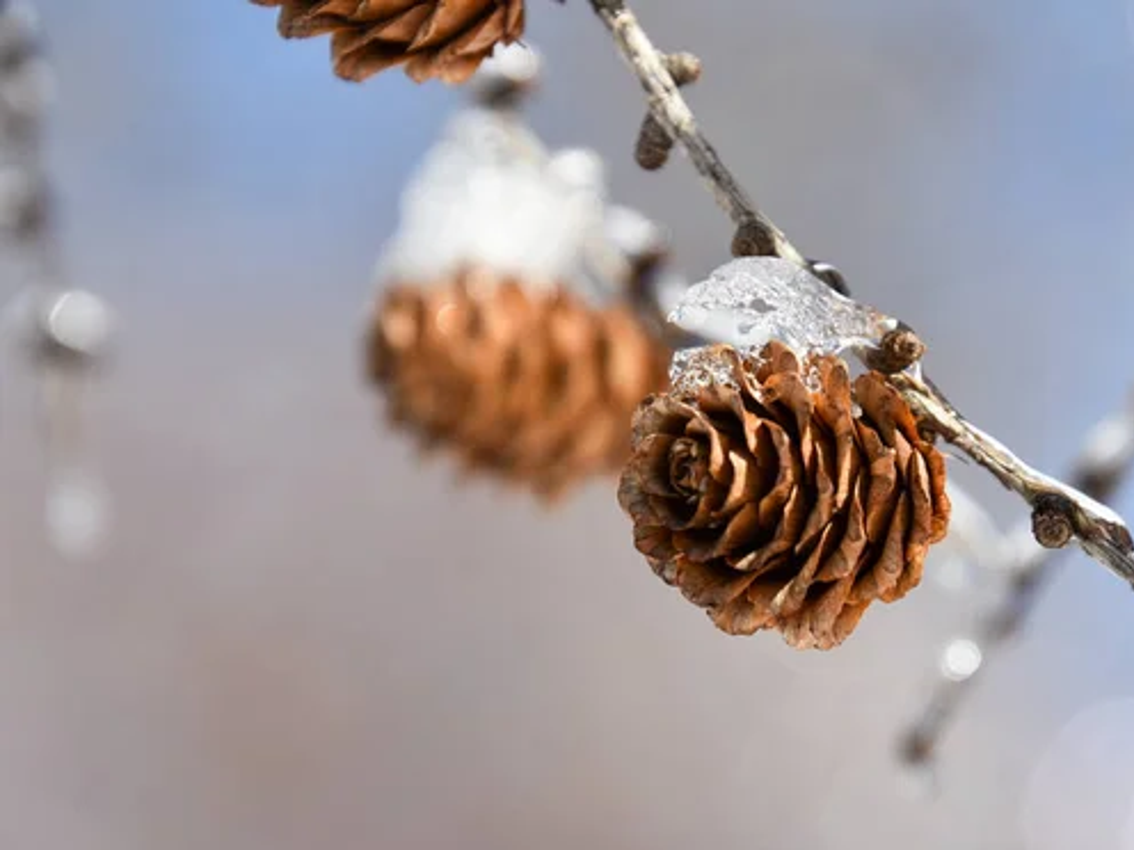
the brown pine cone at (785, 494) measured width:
2 centimeters
